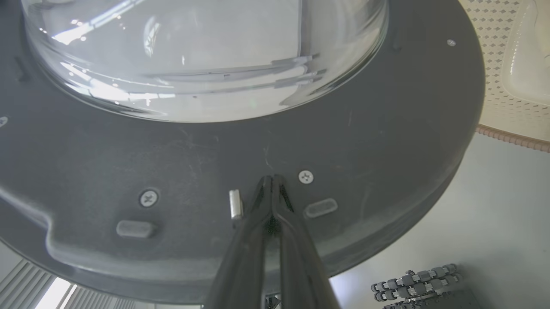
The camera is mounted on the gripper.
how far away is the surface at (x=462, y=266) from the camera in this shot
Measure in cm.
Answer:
Approx. 45.8 cm
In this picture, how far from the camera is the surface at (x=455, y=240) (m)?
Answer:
Approx. 0.479 m
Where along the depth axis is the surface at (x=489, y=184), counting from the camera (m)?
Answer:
Approx. 0.408 m
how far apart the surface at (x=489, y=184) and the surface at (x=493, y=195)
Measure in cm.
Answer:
Approx. 2.2 cm
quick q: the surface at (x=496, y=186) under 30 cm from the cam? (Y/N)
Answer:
N
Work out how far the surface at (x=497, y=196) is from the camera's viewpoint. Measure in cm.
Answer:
Approx. 39.4 cm
